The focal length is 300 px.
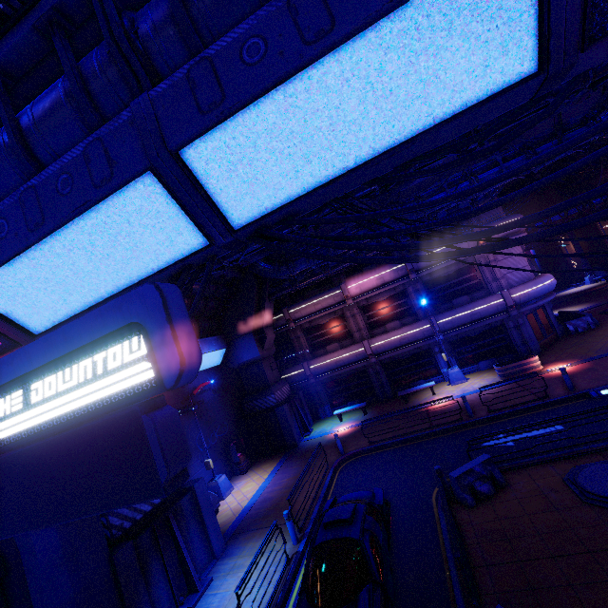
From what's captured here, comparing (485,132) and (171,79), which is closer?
(171,79)

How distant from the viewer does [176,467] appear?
2.47 meters

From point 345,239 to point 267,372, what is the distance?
60.6ft

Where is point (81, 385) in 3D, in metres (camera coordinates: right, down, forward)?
(-2.02, 0.74, 2.75)

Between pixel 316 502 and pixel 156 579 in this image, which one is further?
pixel 316 502

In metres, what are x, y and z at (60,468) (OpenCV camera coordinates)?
(-2.20, 1.49, 2.74)

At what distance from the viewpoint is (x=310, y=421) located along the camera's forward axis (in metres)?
23.5

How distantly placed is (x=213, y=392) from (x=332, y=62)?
20.0 m

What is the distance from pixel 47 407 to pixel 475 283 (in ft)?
78.8

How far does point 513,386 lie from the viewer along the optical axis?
16.6m

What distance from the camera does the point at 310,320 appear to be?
82.2 ft

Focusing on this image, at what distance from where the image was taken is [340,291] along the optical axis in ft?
76.4

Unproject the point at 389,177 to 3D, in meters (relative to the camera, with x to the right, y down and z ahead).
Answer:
(1.49, -2.20, 5.27)

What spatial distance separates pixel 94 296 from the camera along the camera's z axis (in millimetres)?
5762

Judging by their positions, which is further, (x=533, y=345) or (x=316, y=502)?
(x=533, y=345)

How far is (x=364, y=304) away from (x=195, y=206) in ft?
66.8

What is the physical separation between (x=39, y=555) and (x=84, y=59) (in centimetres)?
1033

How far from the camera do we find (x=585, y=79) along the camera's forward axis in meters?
6.78

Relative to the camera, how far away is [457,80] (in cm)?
380

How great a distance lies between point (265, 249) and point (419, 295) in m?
12.5

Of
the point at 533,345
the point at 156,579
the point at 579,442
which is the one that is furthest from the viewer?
the point at 533,345

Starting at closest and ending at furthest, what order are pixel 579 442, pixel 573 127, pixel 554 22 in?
1. pixel 554 22
2. pixel 579 442
3. pixel 573 127

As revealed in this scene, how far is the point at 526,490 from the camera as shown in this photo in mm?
8859
